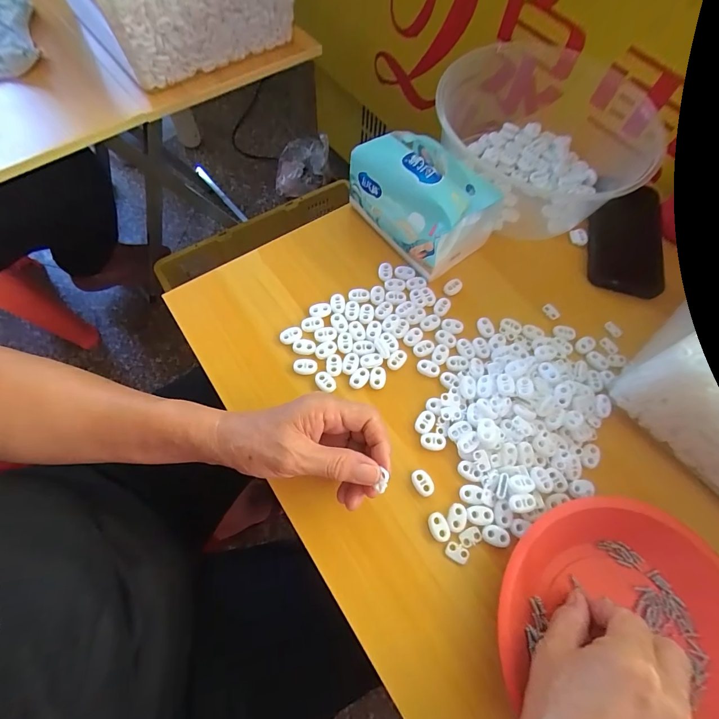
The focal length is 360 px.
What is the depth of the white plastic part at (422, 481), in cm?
31.0
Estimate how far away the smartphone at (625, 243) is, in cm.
42.4
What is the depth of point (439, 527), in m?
0.29
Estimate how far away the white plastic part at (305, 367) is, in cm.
34.4
